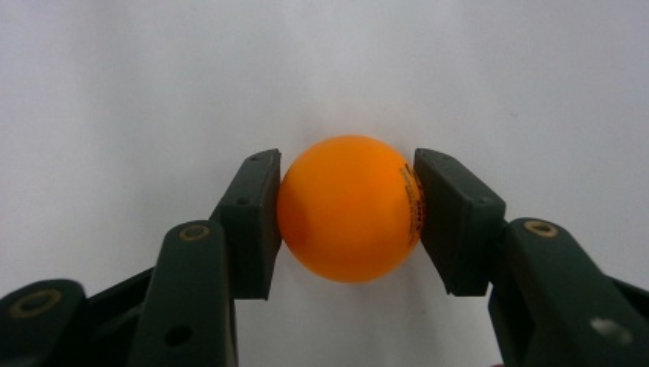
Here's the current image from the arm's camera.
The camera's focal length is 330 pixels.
Q1. Wider than 2 cm? I mean the orange ball. (yes/no)
A1. Yes.

